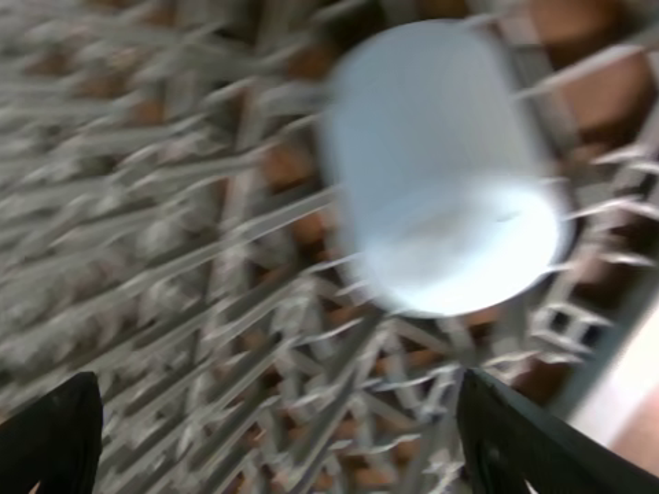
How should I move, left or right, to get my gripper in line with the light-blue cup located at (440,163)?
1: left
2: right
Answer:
2
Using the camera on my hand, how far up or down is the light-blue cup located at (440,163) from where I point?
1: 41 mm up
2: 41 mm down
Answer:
1
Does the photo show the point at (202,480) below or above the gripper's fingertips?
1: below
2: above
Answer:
1
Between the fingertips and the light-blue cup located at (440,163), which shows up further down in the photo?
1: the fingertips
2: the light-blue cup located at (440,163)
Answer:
1
